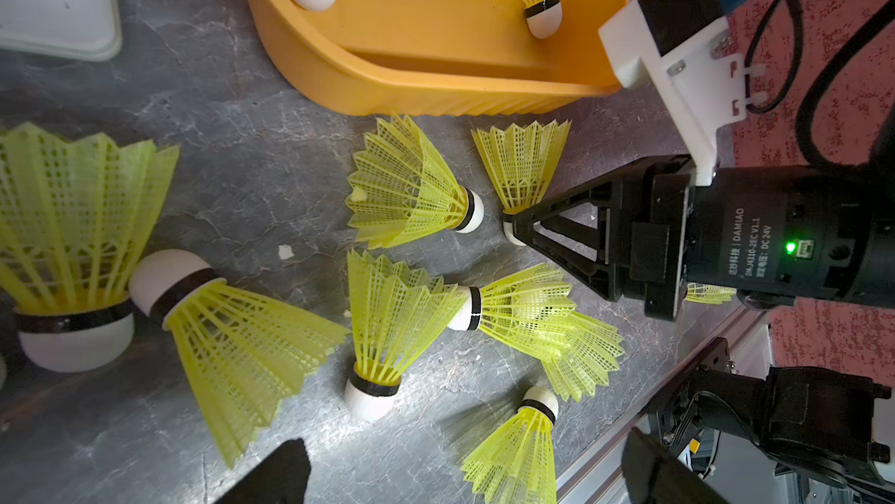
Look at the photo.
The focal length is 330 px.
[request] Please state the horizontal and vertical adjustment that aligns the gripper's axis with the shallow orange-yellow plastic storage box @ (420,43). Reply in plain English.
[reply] In the gripper's own frame, pointing the fingers straight at the shallow orange-yellow plastic storage box @ (420,43) calls for a shift of 2.9 centimeters to the left and 11.1 centimeters up.
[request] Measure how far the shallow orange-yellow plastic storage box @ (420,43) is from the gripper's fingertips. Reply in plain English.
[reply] The gap from the gripper tips to the shallow orange-yellow plastic storage box @ (420,43) is around 21.8 centimeters.
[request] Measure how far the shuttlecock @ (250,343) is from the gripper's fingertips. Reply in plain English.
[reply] The gap from the gripper tips to the shuttlecock @ (250,343) is around 8.7 centimeters.
